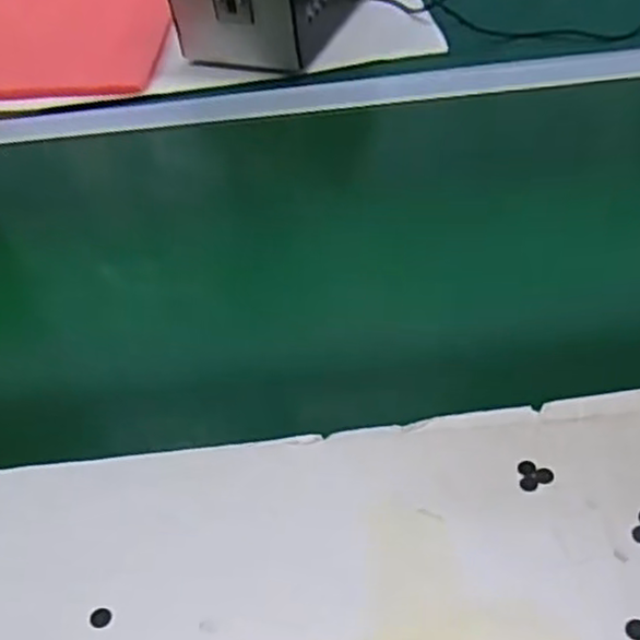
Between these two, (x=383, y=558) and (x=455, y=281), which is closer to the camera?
(x=383, y=558)

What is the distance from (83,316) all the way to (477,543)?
117.2cm

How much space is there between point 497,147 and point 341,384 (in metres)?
0.491

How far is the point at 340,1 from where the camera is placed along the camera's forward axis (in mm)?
795

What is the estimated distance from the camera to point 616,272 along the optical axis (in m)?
1.247

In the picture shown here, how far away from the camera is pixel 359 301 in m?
1.350

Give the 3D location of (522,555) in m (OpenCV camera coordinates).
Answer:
(0.101, 0.117, 0.338)

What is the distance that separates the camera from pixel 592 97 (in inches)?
46.51

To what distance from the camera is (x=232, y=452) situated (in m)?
0.405

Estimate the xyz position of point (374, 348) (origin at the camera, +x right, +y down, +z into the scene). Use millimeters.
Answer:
(103, 67, 1374)

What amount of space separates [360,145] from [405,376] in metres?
0.407

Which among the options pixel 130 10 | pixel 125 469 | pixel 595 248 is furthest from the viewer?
pixel 595 248

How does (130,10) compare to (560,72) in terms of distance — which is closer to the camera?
(560,72)

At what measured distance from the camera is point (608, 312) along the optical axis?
1.269 m

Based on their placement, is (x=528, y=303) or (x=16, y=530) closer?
(x=16, y=530)

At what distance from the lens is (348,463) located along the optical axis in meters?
0.390

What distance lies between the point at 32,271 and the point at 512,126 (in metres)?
0.856

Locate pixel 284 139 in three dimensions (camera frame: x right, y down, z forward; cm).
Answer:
(-5.2, -26.1, 123.0)

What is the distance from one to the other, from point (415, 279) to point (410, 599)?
1.018 m

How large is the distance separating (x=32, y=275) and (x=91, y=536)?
1.106 m

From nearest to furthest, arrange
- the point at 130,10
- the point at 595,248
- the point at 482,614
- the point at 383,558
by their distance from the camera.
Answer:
the point at 482,614 < the point at 383,558 < the point at 130,10 < the point at 595,248

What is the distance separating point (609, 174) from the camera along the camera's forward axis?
47.67 inches

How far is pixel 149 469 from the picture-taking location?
1.278 ft
